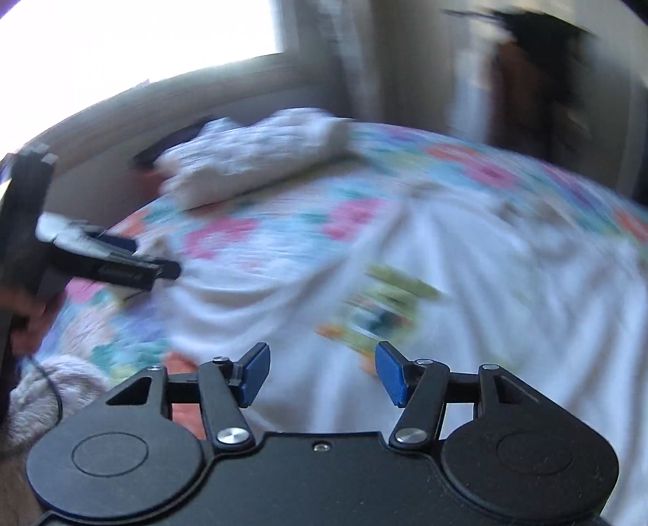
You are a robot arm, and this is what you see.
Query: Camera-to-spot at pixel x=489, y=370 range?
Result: 8.4 centimetres.
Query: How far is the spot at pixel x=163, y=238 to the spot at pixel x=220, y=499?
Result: 49.5 centimetres.
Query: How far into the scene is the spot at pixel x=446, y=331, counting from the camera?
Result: 31.0 centimetres.
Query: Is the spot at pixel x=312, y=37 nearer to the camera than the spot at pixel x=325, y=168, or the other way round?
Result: The spot at pixel x=325, y=168.
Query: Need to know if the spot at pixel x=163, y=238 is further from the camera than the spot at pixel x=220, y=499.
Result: Yes.
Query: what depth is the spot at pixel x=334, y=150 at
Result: 72.8 centimetres.
